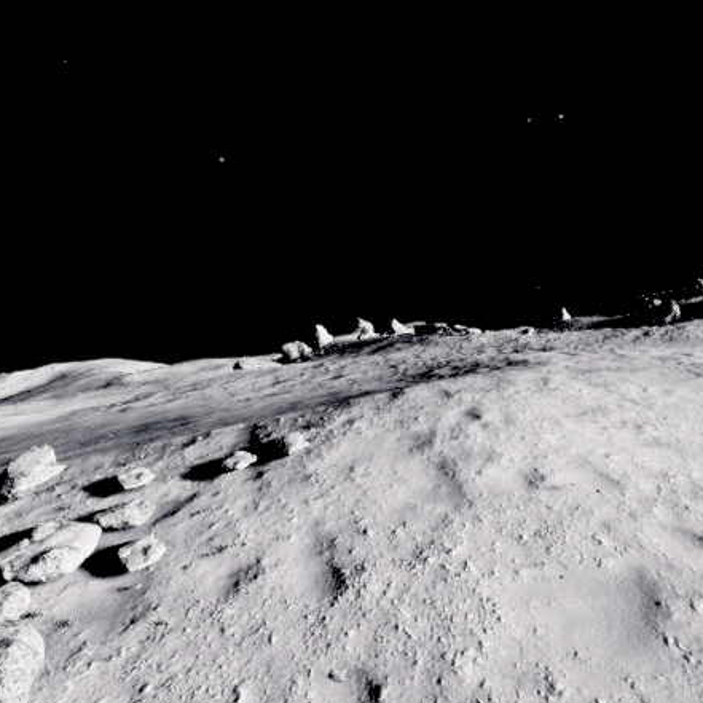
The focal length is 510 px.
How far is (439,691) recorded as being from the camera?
155 inches

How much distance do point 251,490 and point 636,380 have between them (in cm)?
1055

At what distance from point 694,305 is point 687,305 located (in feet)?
5.63

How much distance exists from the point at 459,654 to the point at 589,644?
1.14m

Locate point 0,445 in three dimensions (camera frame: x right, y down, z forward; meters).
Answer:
(-9.28, 2.60, 13.88)

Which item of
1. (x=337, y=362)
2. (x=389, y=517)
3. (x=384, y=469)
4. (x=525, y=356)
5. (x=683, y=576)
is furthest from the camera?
(x=337, y=362)

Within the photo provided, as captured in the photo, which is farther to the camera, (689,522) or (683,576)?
(689,522)

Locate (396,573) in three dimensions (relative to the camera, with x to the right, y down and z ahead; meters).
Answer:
(0.49, 2.43, 5.36)

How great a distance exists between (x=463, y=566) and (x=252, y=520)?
2.83m

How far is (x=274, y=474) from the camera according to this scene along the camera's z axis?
7.85m

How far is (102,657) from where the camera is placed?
469 centimetres

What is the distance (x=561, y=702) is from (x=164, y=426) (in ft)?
37.5

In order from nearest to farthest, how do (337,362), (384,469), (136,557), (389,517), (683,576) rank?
(683,576) → (136,557) → (389,517) → (384,469) → (337,362)

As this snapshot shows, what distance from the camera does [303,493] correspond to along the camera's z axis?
23.6 ft

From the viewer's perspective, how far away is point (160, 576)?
5752 millimetres

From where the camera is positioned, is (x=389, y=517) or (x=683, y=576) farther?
(x=389, y=517)

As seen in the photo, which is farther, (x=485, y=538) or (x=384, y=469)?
(x=384, y=469)

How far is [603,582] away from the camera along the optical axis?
4.96m

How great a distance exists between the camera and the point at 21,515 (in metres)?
7.30

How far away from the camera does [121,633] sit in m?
4.96

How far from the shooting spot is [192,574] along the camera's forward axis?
5716mm

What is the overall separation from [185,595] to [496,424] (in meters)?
5.80

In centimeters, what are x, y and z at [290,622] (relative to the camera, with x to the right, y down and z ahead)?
(-58, 267, 484)
